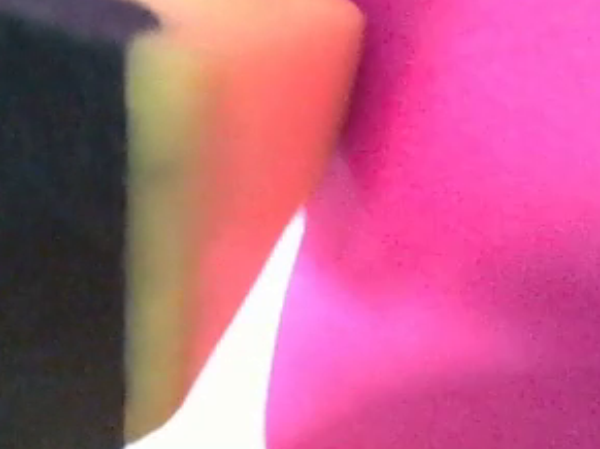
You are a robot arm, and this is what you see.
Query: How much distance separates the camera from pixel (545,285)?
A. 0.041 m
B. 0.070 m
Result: B.
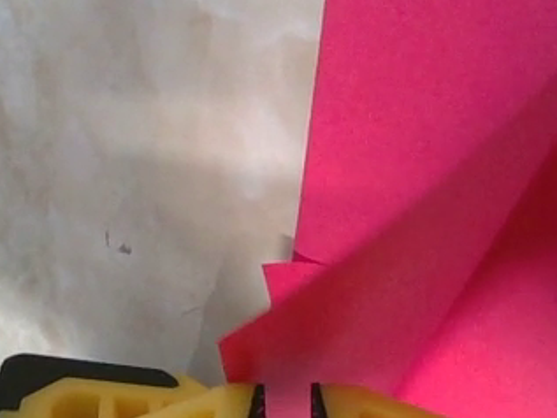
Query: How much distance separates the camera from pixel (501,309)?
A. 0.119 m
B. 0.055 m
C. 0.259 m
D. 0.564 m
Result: A.
